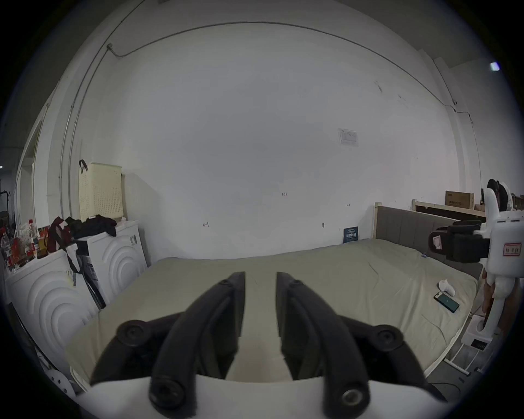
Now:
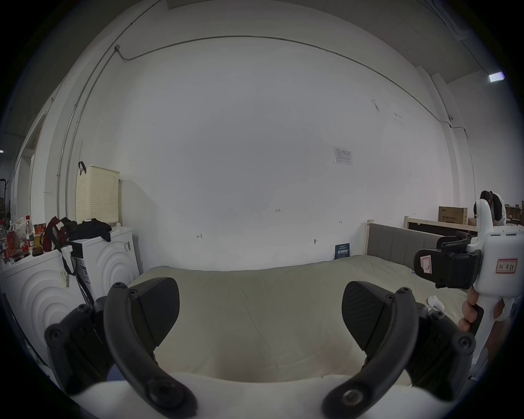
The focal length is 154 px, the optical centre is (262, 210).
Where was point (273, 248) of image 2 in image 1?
[281, 233]
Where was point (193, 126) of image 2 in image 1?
[193, 114]
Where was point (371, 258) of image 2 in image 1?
[380, 241]
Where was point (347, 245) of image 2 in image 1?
[355, 228]
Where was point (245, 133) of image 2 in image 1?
[247, 117]
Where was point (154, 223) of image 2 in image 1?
[160, 214]
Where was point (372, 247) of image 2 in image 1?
[380, 230]
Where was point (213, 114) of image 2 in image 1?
[212, 101]
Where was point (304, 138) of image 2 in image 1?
[307, 120]
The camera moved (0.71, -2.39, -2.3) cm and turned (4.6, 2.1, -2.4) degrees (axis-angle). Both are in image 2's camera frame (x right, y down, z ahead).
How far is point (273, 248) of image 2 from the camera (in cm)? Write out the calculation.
In image 1: (281, 233)
Lens distortion: small
With the camera's turn undone = (281, 233) rotated by (-4.6, -2.1, 2.4) degrees = (274, 246)
Parallax in y = 246 - 248 = -2 px, too small to triangulate
Depth: about 125.5 cm
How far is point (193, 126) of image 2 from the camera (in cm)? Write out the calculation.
In image 1: (193, 114)
Lens distortion: too large to triangulate
Depth: about 112.2 cm
